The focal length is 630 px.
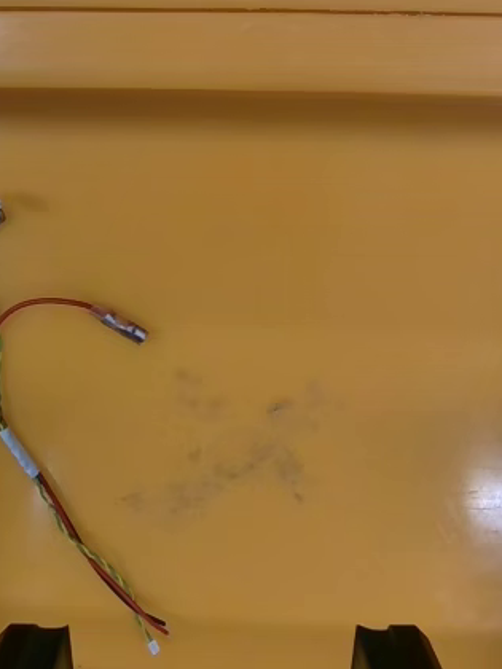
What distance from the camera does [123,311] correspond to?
0.733ft

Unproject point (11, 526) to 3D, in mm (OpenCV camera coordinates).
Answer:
(-103, 83, 264)

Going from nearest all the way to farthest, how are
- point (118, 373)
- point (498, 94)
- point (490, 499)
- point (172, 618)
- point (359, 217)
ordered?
point (498, 94), point (359, 217), point (118, 373), point (490, 499), point (172, 618)

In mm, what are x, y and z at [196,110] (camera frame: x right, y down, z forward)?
(-17, -70, 196)

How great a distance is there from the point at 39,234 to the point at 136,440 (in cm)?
8.7

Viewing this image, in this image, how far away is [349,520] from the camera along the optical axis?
260 mm

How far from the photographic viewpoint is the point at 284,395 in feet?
0.776

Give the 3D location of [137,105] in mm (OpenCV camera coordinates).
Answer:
(-36, -72, 196)

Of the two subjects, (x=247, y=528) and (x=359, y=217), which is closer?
(x=359, y=217)

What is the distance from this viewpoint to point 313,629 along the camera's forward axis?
285mm

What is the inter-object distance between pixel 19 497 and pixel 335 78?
208 mm

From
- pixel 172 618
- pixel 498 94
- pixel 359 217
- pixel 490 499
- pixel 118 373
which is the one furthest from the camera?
pixel 172 618

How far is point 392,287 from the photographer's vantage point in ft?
0.720

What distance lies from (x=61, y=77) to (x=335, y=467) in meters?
0.175

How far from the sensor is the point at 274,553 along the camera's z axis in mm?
267

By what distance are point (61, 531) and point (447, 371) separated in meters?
0.171

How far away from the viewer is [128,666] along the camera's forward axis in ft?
0.977

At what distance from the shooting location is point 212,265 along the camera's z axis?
0.710 ft

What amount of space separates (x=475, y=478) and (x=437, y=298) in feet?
0.259

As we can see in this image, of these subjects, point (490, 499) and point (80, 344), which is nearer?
point (80, 344)

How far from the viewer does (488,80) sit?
13.5 centimetres

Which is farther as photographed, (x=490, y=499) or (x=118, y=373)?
(x=490, y=499)

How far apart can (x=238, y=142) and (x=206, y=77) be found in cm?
6.7
